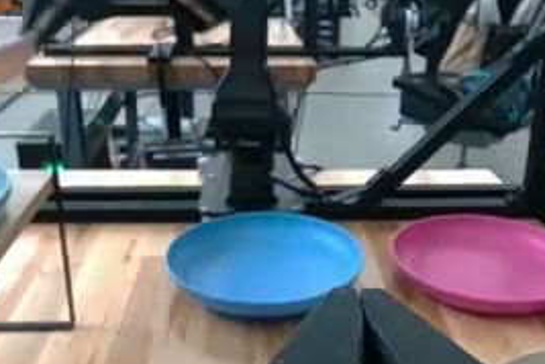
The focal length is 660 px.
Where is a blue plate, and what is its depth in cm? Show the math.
Location: (256, 262)
Edges: (168, 265), (362, 265)
Size in pixels = 362 - 168 = 194 px
True size ≈ 19.2 cm
Depth = focal length * true size / size in pixels = 660 * 19.2 / 194 = 65.3 cm
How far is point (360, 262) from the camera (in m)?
0.647
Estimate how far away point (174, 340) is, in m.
0.576
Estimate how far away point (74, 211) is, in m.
0.800
